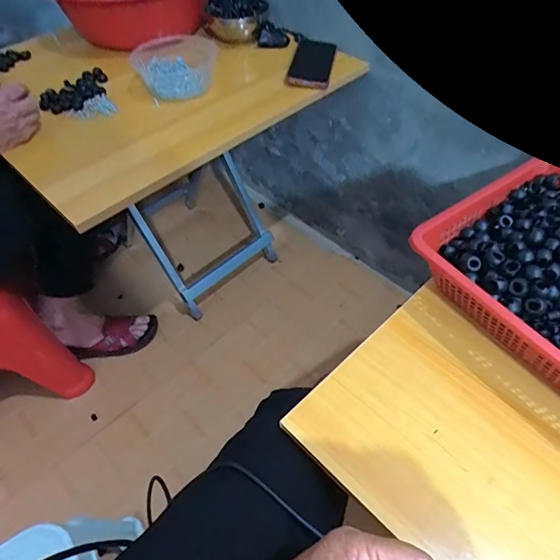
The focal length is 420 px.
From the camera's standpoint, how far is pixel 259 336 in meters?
1.041

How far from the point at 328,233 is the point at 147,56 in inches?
25.28

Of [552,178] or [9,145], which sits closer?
[552,178]

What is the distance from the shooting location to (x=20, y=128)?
0.674 m

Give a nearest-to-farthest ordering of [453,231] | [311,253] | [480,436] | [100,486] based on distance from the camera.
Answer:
[480,436], [453,231], [100,486], [311,253]

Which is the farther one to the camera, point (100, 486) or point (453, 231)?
point (100, 486)

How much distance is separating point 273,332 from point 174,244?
1.366 ft

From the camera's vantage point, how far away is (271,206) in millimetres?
1356

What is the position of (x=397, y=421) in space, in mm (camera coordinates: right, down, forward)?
(104, 125, 369)

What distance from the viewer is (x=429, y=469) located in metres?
0.342

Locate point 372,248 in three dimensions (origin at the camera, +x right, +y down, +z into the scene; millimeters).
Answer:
(242, -82, 1100)

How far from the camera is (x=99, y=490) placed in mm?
826

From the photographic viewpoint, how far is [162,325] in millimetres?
1061

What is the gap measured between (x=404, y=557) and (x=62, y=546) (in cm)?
48.9

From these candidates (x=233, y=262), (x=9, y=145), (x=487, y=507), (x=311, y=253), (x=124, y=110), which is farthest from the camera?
(x=311, y=253)

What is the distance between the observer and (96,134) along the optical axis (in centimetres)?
69.4

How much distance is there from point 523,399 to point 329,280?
2.528ft

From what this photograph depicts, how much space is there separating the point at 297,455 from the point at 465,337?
20.4 cm

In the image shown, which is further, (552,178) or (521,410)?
(552,178)

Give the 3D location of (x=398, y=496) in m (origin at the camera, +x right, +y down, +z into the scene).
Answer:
(0.096, 0.175, 0.334)

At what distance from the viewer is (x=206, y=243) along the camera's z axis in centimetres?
123.2

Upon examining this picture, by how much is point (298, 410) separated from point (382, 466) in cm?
8.6

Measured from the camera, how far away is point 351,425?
1.208 ft
